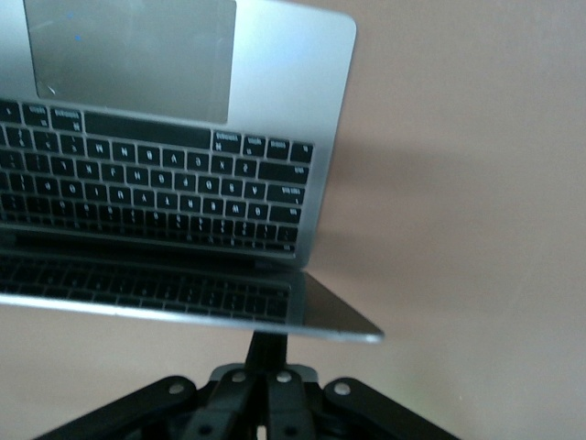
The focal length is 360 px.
1. Which one's nearer, the spot at column 131, row 291 or the laptop @ column 275, row 82?
The spot at column 131, row 291.
2. Which one's nearer, the spot at column 570, row 278 or the spot at column 552, row 139?
The spot at column 552, row 139.
3. Which one's nearer, the spot at column 509, row 280 or the spot at column 81, row 155?
The spot at column 81, row 155.
4. What distance is the spot at column 371, row 113 from the camera at? Roughly is fine. Don't use digits.
Two hundred eighty-two millimetres.
5. Please compute the straight-line distance between the laptop @ column 275, row 82 and the spot at column 269, row 104. Roughly is fine. Don't use digits.
Sixteen millimetres.
6. How far away does the spot at column 269, row 104 sit from the point where this was shot? Roughly is fine. Don't use digits.
Two hundred sixty-six millimetres.
7. what's the real distance the spot at column 371, row 113 to the spot at column 509, row 280
Roughly is fine. Don't use digits.
Two hundred thirty-four millimetres.
